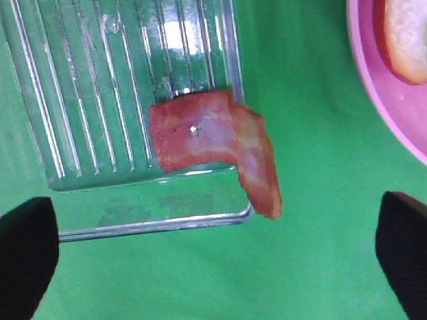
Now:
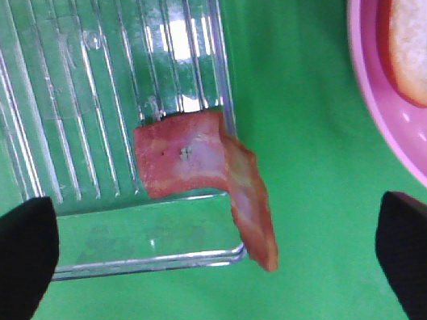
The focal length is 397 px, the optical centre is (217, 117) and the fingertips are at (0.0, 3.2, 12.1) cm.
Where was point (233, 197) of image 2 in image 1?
[241, 162]
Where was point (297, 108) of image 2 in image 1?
[299, 89]
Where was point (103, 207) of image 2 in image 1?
[119, 180]
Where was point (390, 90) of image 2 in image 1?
[384, 69]
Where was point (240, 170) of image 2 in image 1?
[249, 132]
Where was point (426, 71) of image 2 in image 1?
[418, 51]
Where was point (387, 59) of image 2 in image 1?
[382, 40]
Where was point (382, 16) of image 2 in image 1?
[378, 0]
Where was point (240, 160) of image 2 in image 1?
[248, 124]
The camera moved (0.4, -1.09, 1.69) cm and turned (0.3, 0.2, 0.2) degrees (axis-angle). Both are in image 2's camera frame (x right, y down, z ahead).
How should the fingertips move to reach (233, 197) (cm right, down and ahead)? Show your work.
Match in image 1: (241, 162)
Lens distortion: small
Corrected for the turn = (241, 162) rotated by (-0.3, -0.2, -0.2) degrees = (240, 164)
Parallax in y = 164 - 197 = -33 px
Pixels from centre = 164 - 117 = 47 px
Depth = (focal length * move down - pixels from centre * move ahead) / parallax = (397 * (-1.09) - 47 * 1.69) / (-33) = (-432.73 - 79.43) / (-33) = -512.16 / (-33) = 15.5 cm
Right of the camera = (x - centre x) * depth / focal length = (233 - 217) * 15.5 / 397 = 0.6 cm
Down from the camera = (y - centre y) * depth / focal length = (197 - 117) * 15.5 / 397 = 3.1 cm
Offset = (right, down, depth) - fingertips = (0.6, 3.1, 15.5) - (0.0, 3.2, 12.1) = (0.6, -0.1, 3.4) cm
If I closed now, would that point be between the fingertips? no
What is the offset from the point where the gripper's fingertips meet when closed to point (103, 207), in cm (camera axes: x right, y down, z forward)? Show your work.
Match in image 1: (119, 180)
Lens distortion: small
Corrected for the turn = (119, 180) rotated by (-0.3, -0.2, -0.2) degrees = (118, 183)
Parallax in y = 183 - 207 = -24 px
Pixels from centre = 183 - 117 = 66 px
Depth = (focal length * move down - pixels from centre * move ahead) / parallax = (397 * (-1.09) - 66 * 1.69) / (-24) = (-432.73 - 111.54) / (-24) = -544.27 / (-24) = 22.7 cm
Right of the camera = (x - centre x) * depth / focal length = (103 - 217) * 22.7 / 397 = -6.5 cm
Down from the camera = (y - centre y) * depth / focal length = (207 - 117) * 22.7 / 397 = 5.1 cm
Offset = (right, down, depth) - fingertips = (-6.5, 5.1, 22.7) - (0.0, 3.2, 12.1) = (-6.5, 1.9, 10.6) cm
If I closed now, would that point be between the fingertips? no
